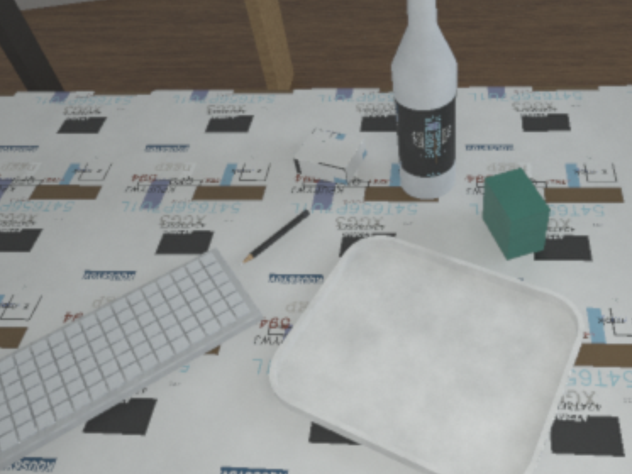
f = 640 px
In this picture, how far from the camera is the block @ (515, 214) (cm)? Just the number. 71.2
Find the distance between the bottle @ (424, 93) and the camera. I need it in cm. Just the number. 72.2
How far away from the viewer does the box @ (331, 156) sit (cm)? Just the number. 89.0
Depth estimate for the keyboard @ (80, 371), please. I need it in cm. Just the number. 74.3
What's the depth to pixel (402, 352) (cm)? Just the number. 69.9
From the camera, how far is pixel (431, 161) (cm)? Just the number. 79.9
between pixel (497, 349) and pixel (422, 166) which is further from camera pixel (422, 166)
What distance separates the bottle @ (424, 93) from the block @ (515, 214) (cm)? Just the number. 17.4
